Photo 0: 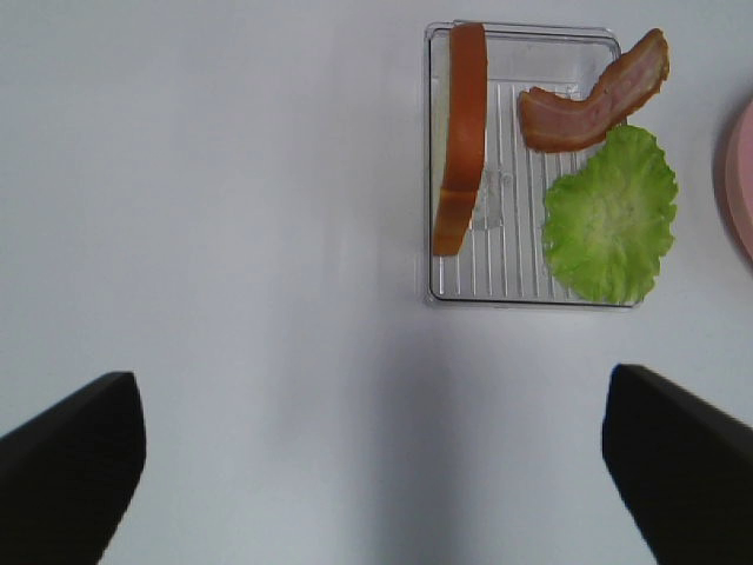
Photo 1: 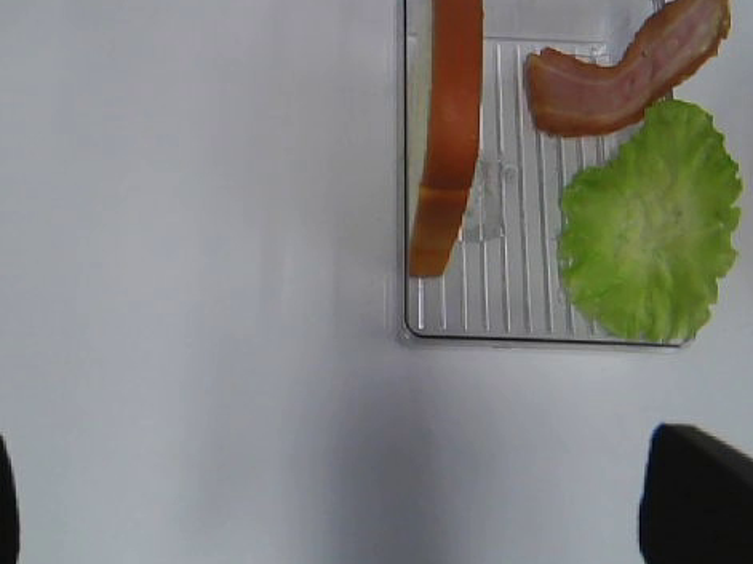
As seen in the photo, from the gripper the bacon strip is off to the right.
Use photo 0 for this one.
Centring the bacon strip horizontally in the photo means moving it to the left.
